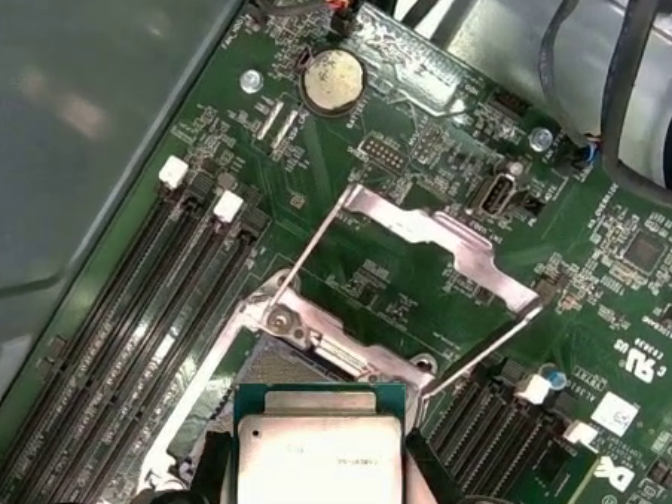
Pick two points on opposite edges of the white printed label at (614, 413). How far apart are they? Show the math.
Physical span ≈ 1.4 cm
Edges: (598, 404), (631, 424)
Span in the image = √((631 - 598)² + (424 - 404)²) = 39 px
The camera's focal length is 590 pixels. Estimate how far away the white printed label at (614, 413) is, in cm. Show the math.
Distance = focal length × physical span / span in the image = 590 × 1.4 / 39 = 21.2 cm
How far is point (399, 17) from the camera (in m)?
0.217
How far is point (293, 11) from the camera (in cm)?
18.8
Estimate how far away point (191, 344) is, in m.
0.206
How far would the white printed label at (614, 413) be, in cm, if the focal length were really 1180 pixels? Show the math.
Distance = focal length × physical span / span in the image = 1180 × 1.4 / 39 = 42.4 cm
